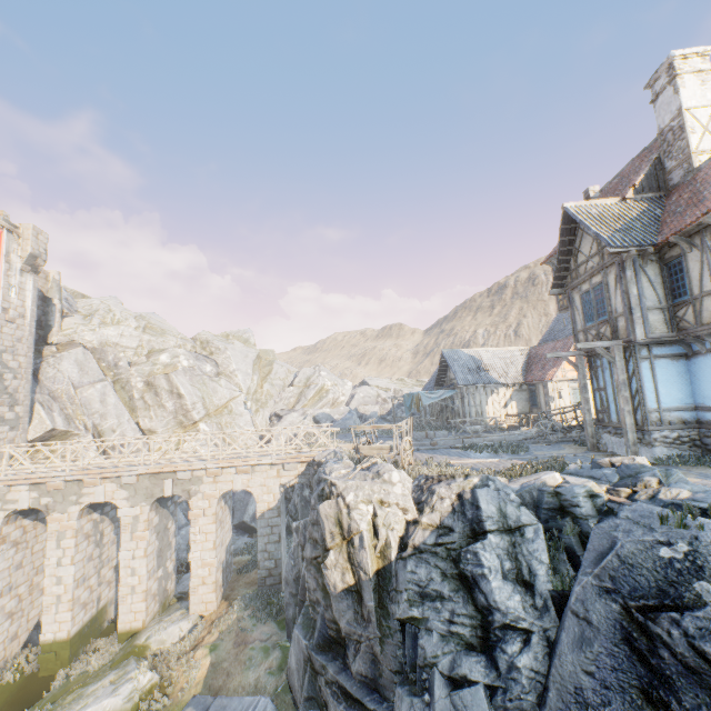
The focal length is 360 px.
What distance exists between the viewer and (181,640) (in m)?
15.0

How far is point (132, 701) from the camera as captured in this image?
11.7m

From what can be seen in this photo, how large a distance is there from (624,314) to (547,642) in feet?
34.3

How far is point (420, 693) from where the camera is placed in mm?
6668

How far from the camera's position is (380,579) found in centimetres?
851

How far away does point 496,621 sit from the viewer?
22.1 feet

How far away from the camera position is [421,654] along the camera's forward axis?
22.5 feet

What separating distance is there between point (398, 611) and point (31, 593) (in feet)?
66.0

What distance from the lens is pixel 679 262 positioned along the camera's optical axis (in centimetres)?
1123

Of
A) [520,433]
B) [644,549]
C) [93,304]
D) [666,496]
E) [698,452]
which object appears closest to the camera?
[644,549]

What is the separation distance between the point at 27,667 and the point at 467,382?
2746 cm

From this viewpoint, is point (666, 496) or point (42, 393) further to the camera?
point (42, 393)

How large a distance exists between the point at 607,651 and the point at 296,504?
71.9ft

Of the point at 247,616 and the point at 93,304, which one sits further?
the point at 93,304

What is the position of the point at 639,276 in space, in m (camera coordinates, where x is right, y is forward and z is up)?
(9.51, 11.91, 2.66)

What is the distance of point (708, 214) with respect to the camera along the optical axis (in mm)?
9727

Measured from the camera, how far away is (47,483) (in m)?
15.8

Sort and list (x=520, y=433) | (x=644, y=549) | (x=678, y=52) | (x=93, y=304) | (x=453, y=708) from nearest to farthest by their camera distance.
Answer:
1. (x=644, y=549)
2. (x=453, y=708)
3. (x=678, y=52)
4. (x=520, y=433)
5. (x=93, y=304)

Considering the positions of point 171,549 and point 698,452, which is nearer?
point 698,452

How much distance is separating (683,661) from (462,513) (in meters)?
4.04

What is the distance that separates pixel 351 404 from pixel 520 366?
18150 millimetres

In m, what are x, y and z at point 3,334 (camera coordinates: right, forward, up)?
(-20.21, 20.44, 1.18)

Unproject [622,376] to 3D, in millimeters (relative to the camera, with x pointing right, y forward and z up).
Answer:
(9218, 12266, -709)
